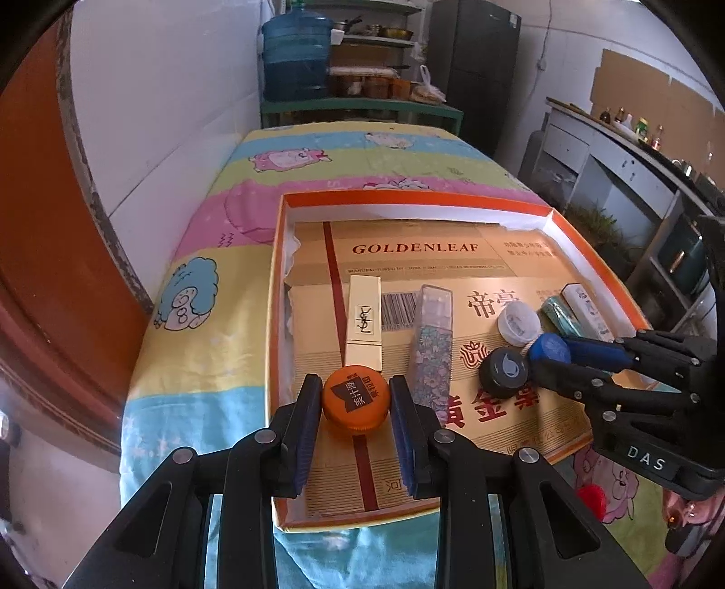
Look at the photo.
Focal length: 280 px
Given the orange bottle cap at [356, 399] and the gold YSL case at [365, 324], return the one closer to the camera.
A) the gold YSL case
B) the orange bottle cap
B
What distance separates the black cap at [503, 372] from the camera?
A) 0.137 m
B) 0.220 m
A
How far off is the blue bottle cap at [549, 349] from whoever took this picture?
A) 0.602 m
B) 0.145 m
C) 0.071 m
D) 0.295 m
B
Range to the white cap at [519, 324]?
A) 0.690 m
B) 0.076 m
C) 0.159 m
D) 0.332 m
C
